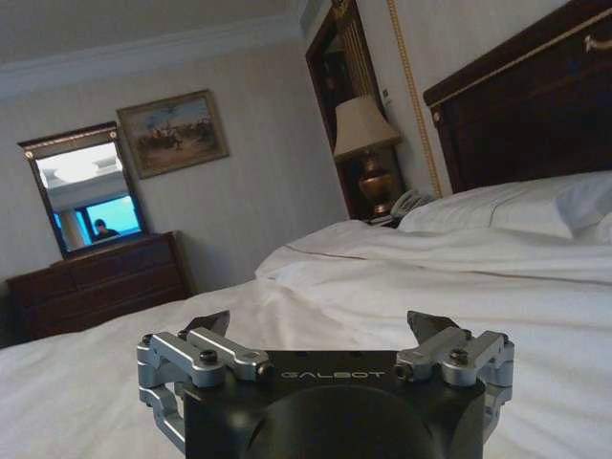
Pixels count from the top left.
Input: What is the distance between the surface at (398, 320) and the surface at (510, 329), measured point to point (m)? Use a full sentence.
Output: From the surface at (398, 320) to the surface at (510, 329) it is 0.150 metres.
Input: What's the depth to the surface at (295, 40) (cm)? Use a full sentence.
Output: The surface at (295, 40) appears at a camera distance of 345.0 centimetres.
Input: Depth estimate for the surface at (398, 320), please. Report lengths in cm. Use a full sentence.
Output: The z-distance from the camera to the surface at (398, 320) is 48.1 centimetres.
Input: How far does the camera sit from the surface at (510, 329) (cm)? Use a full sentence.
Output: Measured from the camera, the surface at (510, 329) is 35.1 centimetres away.
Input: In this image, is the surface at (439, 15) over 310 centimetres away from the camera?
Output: No
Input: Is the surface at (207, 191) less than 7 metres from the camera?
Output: Yes
